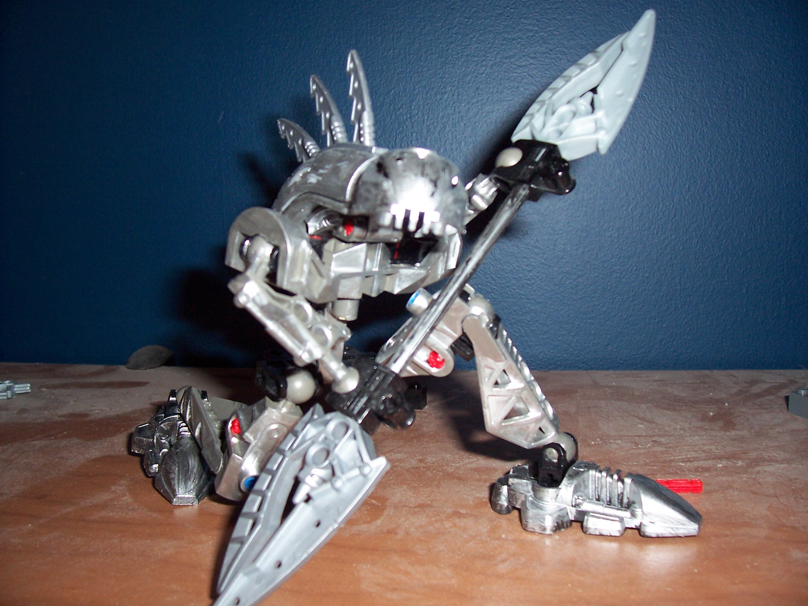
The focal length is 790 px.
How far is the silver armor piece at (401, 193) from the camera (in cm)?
23.6
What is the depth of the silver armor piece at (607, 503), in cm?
25.7
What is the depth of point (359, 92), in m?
0.25
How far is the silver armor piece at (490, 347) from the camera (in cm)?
25.1
